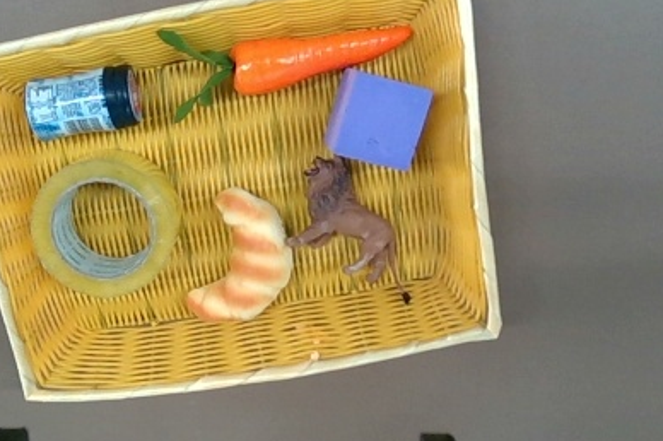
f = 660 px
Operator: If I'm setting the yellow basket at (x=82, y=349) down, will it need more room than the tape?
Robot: yes
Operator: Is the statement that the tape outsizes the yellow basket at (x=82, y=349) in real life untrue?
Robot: yes
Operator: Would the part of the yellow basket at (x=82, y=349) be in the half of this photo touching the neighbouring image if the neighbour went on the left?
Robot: yes
